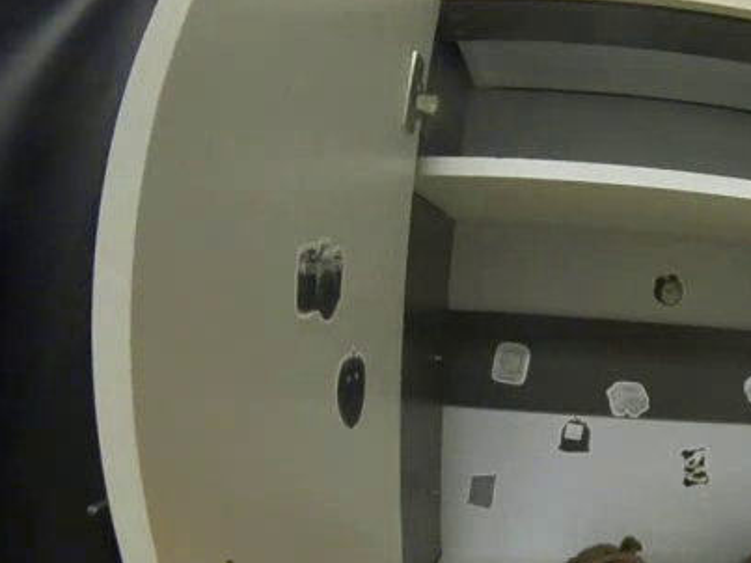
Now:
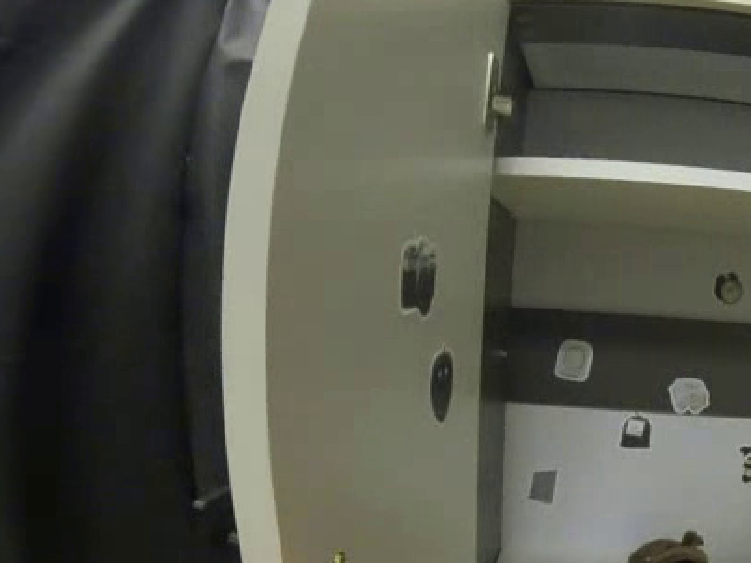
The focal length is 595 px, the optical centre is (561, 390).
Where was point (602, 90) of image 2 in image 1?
[544, 89]
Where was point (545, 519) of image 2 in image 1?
[483, 524]
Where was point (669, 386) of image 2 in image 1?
[608, 390]
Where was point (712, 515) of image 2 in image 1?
[653, 520]
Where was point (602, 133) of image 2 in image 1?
[543, 132]
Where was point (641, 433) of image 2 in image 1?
[580, 437]
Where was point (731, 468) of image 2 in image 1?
[672, 472]
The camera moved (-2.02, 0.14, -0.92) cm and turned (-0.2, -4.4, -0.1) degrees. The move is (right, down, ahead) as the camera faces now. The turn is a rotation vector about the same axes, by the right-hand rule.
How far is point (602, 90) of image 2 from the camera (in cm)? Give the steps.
In image 1: (544, 89)
Lens distortion: too large to triangulate
Estimated depth ≈ 60.3 cm
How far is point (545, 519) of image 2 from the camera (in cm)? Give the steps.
In image 1: (483, 524)
Lens distortion: too large to triangulate
Estimated depth ≈ 69.3 cm
